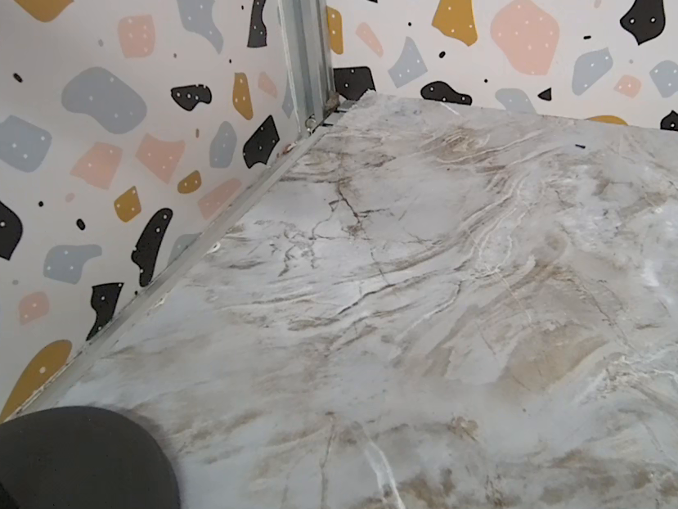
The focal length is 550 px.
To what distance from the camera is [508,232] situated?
0.342 meters

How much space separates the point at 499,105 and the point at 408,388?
0.328 meters

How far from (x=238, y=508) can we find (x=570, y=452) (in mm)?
138

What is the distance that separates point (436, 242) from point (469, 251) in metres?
0.022

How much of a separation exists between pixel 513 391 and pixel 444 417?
0.115ft

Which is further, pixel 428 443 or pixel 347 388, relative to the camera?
pixel 347 388

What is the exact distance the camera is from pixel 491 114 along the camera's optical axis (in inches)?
18.61

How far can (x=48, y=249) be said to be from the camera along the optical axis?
34.5 cm

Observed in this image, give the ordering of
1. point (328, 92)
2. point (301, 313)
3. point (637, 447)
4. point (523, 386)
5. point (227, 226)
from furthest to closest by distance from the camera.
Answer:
1. point (328, 92)
2. point (227, 226)
3. point (301, 313)
4. point (523, 386)
5. point (637, 447)

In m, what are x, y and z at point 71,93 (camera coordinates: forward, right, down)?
(0.340, -0.157, -0.089)

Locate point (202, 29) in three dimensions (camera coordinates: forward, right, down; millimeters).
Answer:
(424, -102, -160)

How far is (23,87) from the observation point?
0.315 m

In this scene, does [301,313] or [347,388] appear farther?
[301,313]

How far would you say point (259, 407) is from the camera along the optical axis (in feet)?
0.856

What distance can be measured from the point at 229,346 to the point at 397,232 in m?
0.126

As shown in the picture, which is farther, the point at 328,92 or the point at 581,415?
the point at 328,92

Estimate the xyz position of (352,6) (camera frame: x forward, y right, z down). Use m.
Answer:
(0.512, 0.015, -0.217)

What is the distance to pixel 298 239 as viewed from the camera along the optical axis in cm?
35.9

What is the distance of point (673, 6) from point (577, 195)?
171mm

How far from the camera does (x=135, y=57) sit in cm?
37.7

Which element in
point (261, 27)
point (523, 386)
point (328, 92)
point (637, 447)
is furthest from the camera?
point (328, 92)

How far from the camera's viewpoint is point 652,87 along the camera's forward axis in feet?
1.430

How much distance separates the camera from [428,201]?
37.7cm
